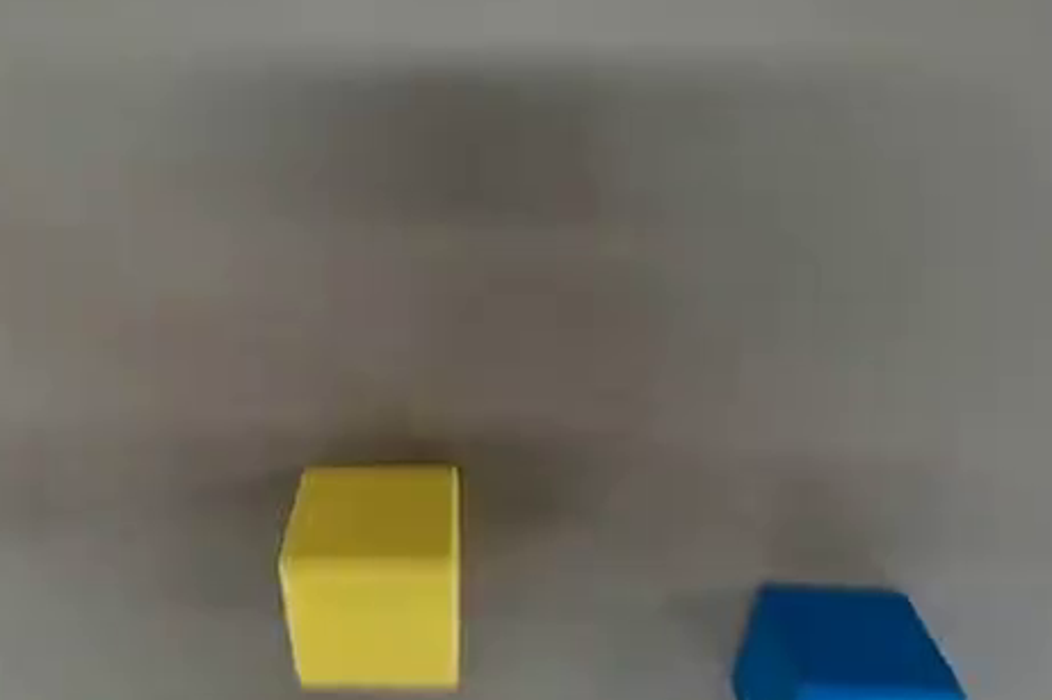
The breadth of the yellow cube is about 5.0 cm.
Seen from the camera, the yellow cube lies at a depth of 24.2 cm.
